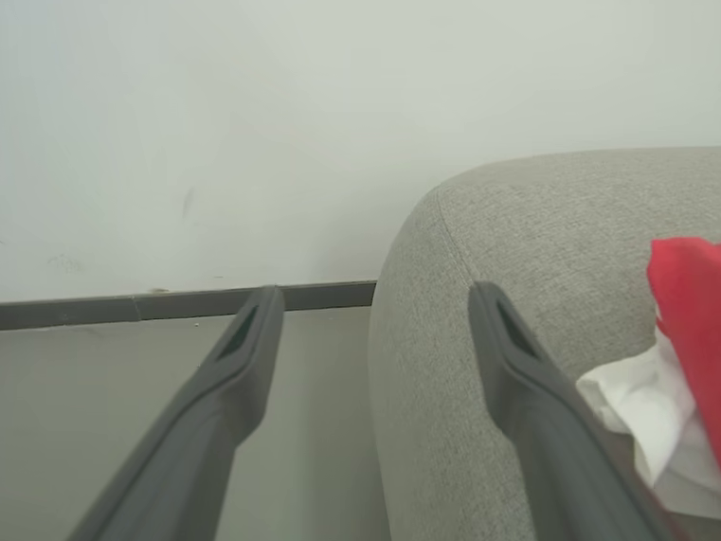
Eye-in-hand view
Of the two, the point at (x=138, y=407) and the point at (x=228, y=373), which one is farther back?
the point at (x=138, y=407)
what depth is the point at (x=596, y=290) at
roughly 21.5 cm
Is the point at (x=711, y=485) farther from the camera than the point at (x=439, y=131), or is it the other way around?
the point at (x=439, y=131)
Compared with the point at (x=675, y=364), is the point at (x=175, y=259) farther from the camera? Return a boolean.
true
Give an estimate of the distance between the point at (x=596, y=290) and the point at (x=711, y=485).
roughly 9.7 cm
